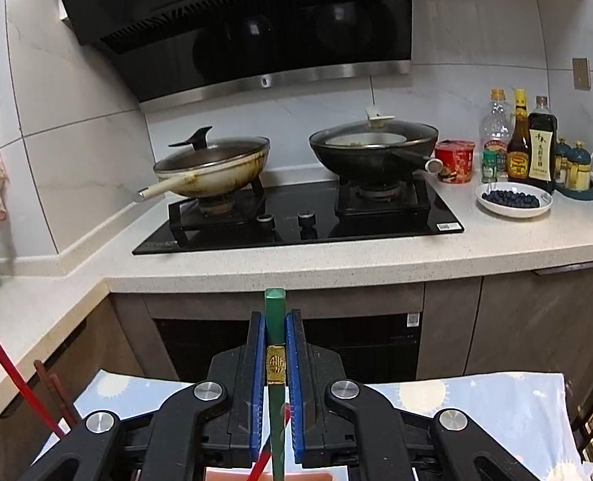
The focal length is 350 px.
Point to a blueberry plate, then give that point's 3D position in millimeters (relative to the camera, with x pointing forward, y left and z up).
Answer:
(515, 198), at (714, -523, 97)

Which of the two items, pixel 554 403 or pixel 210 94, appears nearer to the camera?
pixel 554 403

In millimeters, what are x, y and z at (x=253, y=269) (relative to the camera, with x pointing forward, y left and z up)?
(655, 81, -54)

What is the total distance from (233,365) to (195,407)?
2.2cm

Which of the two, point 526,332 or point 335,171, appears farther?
point 335,171

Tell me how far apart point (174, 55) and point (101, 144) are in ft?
1.139

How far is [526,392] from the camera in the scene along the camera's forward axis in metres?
0.356

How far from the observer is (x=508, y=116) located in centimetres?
88.8

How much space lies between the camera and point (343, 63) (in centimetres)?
93.0

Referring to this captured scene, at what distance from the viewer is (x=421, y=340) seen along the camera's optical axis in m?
0.686

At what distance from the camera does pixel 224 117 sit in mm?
1105

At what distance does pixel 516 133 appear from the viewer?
2.755 feet

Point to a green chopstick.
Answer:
[275, 416]

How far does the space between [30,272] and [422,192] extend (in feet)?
3.383

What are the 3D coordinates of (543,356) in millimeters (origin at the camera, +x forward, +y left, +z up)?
(672, -615, -287)

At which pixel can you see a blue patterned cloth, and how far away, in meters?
(489, 399), 0.363 meters

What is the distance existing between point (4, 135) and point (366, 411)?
3.056ft

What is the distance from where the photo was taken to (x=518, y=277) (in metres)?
0.591

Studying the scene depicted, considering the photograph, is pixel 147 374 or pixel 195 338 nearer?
pixel 195 338

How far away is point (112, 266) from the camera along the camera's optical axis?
0.743 m
